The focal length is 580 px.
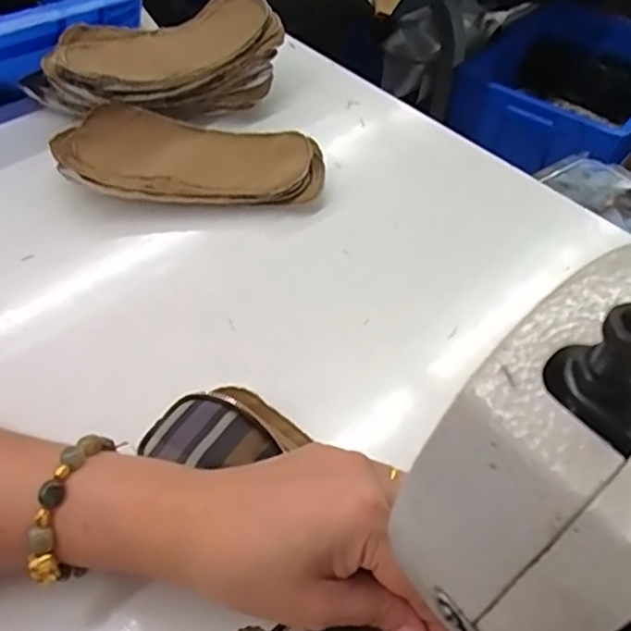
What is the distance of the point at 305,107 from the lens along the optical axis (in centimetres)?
57.3

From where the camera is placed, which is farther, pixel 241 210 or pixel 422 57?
pixel 422 57

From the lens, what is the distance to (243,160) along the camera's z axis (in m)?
0.481

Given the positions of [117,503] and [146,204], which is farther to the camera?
[146,204]

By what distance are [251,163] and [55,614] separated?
0.342 metres

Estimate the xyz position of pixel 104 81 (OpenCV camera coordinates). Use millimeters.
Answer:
(-172, -190, 473)

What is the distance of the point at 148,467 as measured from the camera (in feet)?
0.879

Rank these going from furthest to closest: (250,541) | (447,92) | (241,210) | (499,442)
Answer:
(447,92) → (241,210) → (250,541) → (499,442)

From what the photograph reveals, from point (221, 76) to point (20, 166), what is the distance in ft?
0.622

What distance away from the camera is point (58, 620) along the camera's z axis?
0.278 meters

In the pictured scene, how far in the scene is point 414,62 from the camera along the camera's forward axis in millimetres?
1273

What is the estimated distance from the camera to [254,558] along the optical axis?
23.7 cm

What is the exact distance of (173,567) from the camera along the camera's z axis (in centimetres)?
24.3

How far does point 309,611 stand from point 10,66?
1.763 ft

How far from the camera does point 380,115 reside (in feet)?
1.847

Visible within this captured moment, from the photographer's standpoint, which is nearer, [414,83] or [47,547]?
[47,547]

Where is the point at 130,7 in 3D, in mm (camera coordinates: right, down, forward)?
(-179, -298, 564)

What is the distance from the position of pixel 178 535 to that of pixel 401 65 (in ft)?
4.097

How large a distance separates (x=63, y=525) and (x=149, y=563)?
40 mm

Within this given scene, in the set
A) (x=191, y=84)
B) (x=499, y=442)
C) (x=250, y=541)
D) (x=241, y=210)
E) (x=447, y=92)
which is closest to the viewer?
(x=499, y=442)

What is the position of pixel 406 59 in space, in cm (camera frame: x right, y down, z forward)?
(19.9, -55.9, 127.3)

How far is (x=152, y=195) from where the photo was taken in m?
0.461

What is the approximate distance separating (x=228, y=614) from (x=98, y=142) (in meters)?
0.371
